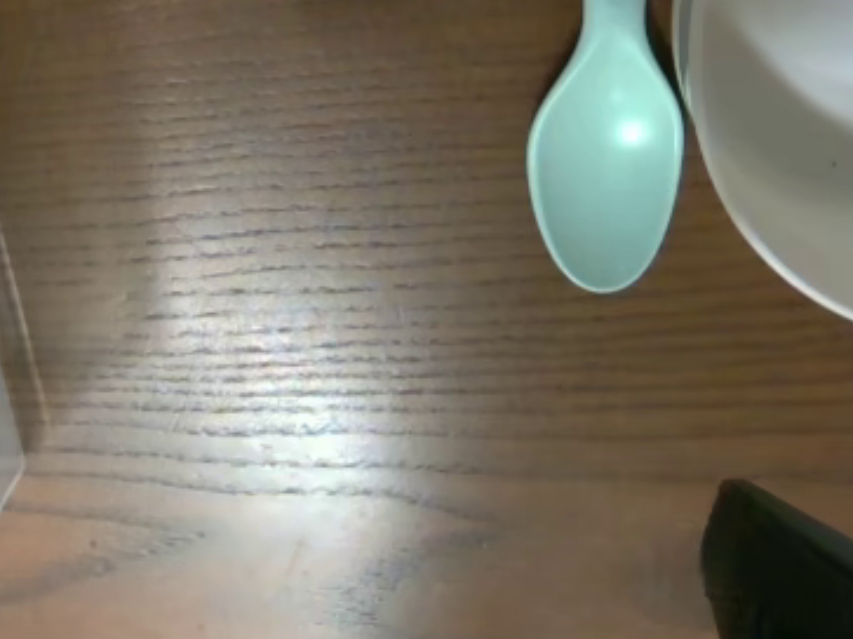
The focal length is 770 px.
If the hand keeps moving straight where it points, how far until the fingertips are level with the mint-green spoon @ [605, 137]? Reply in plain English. Along the gripper's pointing direction, the mint-green spoon @ [605, 137] lies ahead of the fingertips by 8.8 cm.
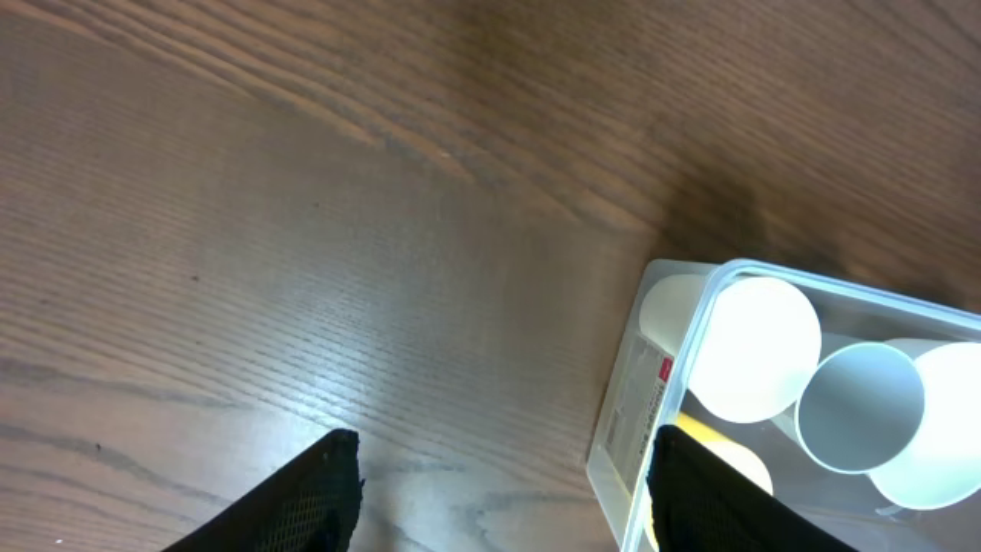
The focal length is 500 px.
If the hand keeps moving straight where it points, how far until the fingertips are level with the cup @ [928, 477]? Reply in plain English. Along the gripper's pointing direction, the cup @ [928, 477] lies ahead of the fingertips by 17.1 cm.
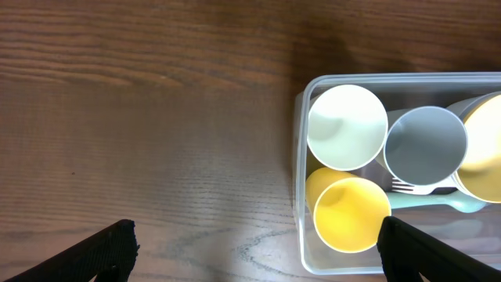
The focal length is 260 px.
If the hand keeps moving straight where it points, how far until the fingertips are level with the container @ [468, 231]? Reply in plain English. Along the gripper's pointing direction, the container @ [468, 231] lies ahead of the fingertips by 19.0 cm.
